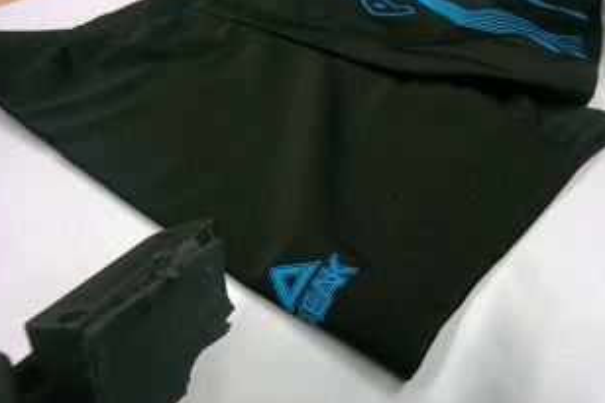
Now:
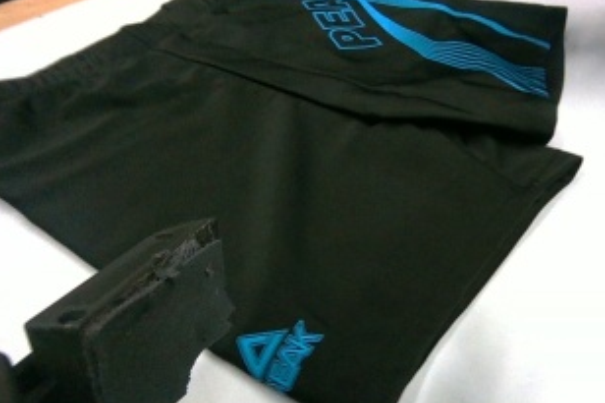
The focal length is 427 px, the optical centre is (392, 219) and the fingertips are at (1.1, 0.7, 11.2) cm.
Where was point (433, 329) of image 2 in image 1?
[471, 270]
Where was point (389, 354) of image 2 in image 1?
[427, 291]
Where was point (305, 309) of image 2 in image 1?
[339, 244]
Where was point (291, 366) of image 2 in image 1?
[325, 296]
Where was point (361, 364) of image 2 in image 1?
[397, 299]
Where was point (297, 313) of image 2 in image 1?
[331, 247]
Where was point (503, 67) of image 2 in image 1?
[540, 32]
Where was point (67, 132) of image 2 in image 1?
[102, 80]
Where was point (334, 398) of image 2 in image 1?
[369, 329]
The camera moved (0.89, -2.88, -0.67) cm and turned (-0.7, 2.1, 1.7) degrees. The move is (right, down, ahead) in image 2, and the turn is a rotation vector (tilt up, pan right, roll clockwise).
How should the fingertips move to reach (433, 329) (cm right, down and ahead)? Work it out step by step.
Match in image 1: (471, 270)
Lens distortion: small
Corrected for the turn = (471, 270) rotated by (0.7, -2.1, -1.7) degrees = (456, 262)
Parallax in y = 262 - 329 = -67 px
Pixels from centre = 262 - 219 = 43 px
Depth = (focal length * move down - pixels from centre * move ahead) / parallax = (427 * (-2.88) - 43 * (-0.67)) / (-67) = (-1229.76 - (-28.81)) / (-67) = -1200.95 / (-67) = 17.9 cm
Right of the camera = (x - centre x) * depth / focal length = (433 - 392) * 17.9 / 427 = 1.7 cm
Down from the camera = (y - centre y) * depth / focal length = (329 - 219) * 17.9 / 427 = 4.6 cm
From the fingertips = (right, down, depth) - fingertips = (1.7, 4.6, 17.9) - (1.1, 0.7, 11.2) = (0.6, 3.9, 6.7) cm
Between the fingers? no
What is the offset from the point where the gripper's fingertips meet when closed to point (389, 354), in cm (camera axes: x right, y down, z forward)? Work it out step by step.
Match in image 1: (427, 291)
Lens distortion: small
Corrected for the turn = (427, 291) rotated by (0.7, -2.1, -1.7) degrees = (413, 285)
Parallax in y = 285 - 354 = -69 px
Pixels from centre = 285 - 219 = 66 px
Depth = (focal length * move down - pixels from centre * move ahead) / parallax = (427 * (-2.88) - 66 * (-0.67)) / (-69) = (-1229.76 - (-44.22)) / (-69) = -1185.54 / (-69) = 17.2 cm
Right of the camera = (x - centre x) * depth / focal length = (389 - 392) * 17.2 / 427 = -0.1 cm
Down from the camera = (y - centre y) * depth / focal length = (354 - 219) * 17.2 / 427 = 5.4 cm
From the fingertips = (right, down, depth) - fingertips = (-0.1, 5.4, 17.2) - (1.1, 0.7, 11.2) = (-1.2, 4.7, 6.0) cm
Between the fingers? no
